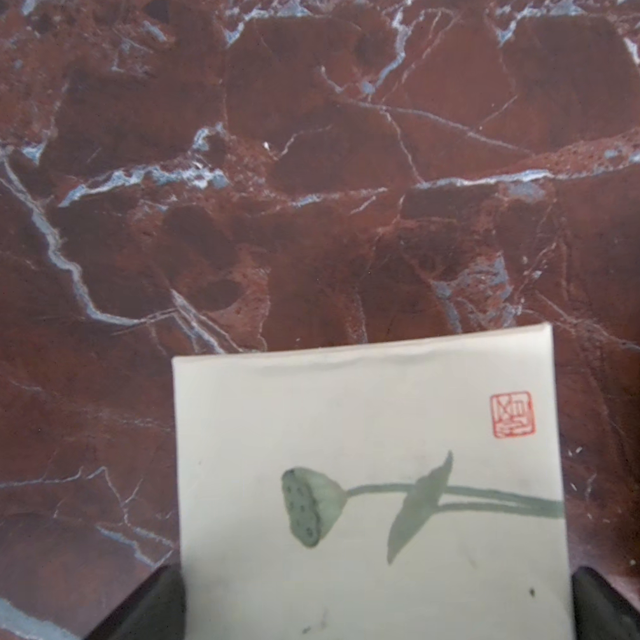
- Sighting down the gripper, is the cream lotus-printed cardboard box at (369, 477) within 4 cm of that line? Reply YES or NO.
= YES
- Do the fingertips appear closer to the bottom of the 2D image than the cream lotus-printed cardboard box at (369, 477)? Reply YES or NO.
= YES
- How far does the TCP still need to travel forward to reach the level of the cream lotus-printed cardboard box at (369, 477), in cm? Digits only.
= 0.8
